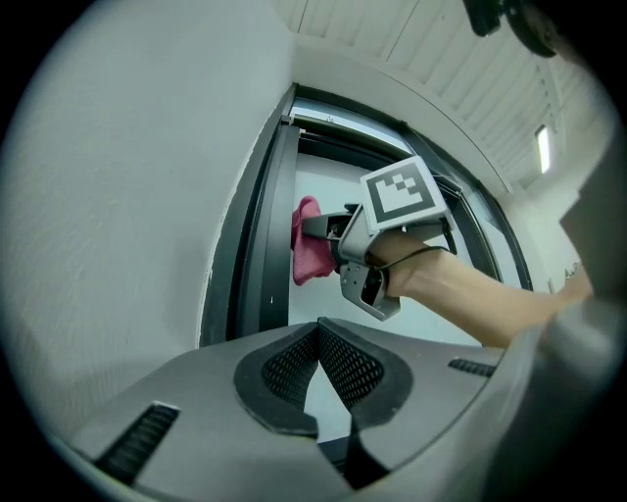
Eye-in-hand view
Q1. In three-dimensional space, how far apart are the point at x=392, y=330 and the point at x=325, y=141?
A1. 51.9 centimeters

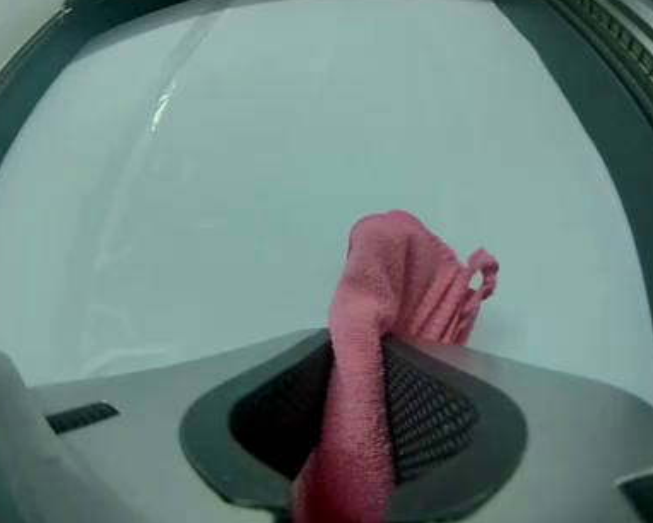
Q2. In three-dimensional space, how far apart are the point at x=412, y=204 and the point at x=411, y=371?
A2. 9.8 centimeters

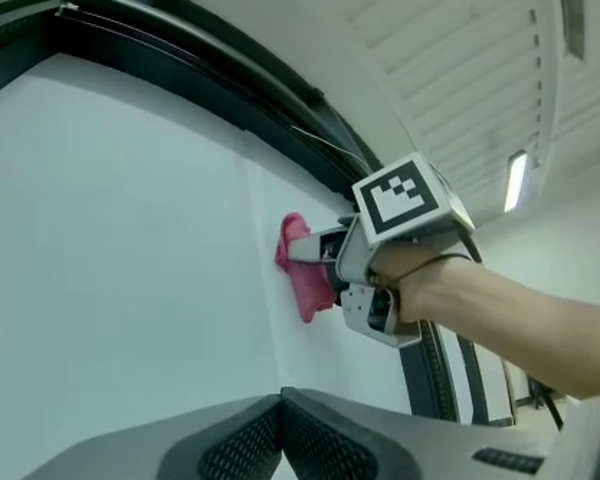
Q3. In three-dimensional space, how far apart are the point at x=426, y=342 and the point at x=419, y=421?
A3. 48.2 centimeters

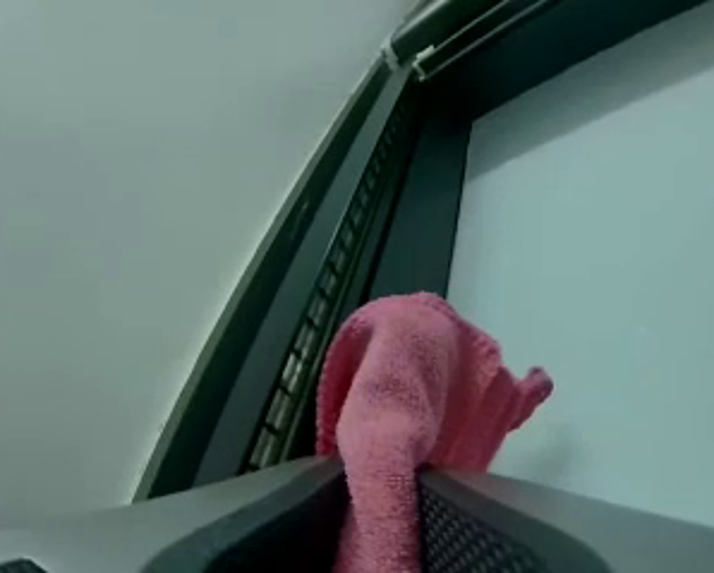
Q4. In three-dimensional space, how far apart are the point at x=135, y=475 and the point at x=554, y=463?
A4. 19.8 centimeters

